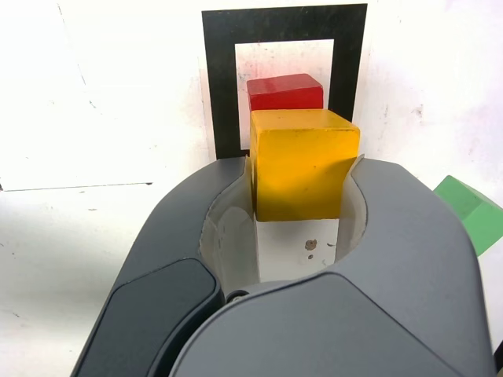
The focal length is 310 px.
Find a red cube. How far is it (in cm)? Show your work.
Pixel: (292, 90)
Edge pixels: (248, 93), (322, 91)
Size in pixels = sqrt((322 - 248)^2 + (93 - 91)^2) = 74 px
Physical size ≈ 4.0 cm
Depth = focal length * physical size / size in pixels = 310 * 4.0 / 74 = 16.8 cm
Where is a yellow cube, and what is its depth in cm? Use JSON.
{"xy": [302, 149], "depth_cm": 11.2}
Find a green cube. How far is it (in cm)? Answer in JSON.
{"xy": [481, 216], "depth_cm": 21.7}
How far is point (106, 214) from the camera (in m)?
0.243
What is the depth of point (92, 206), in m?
0.238
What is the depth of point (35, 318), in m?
0.300
